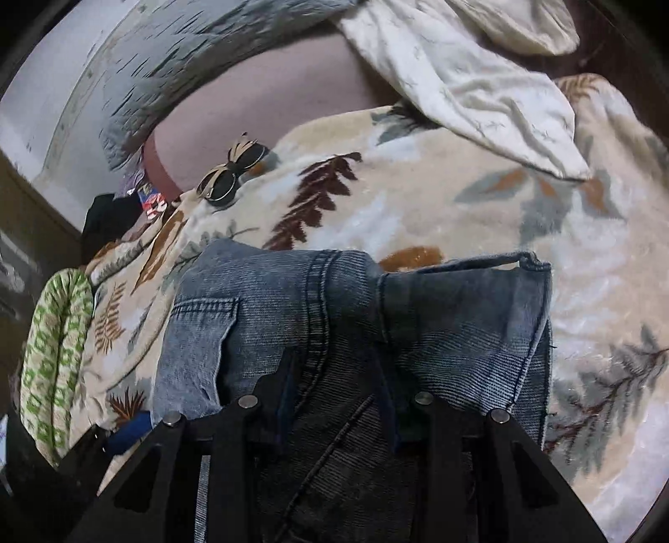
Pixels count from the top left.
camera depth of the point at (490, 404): 7.8cm
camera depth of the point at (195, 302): 14.4cm
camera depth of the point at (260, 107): 32.0cm
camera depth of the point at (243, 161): 29.0cm
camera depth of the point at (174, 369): 13.2cm
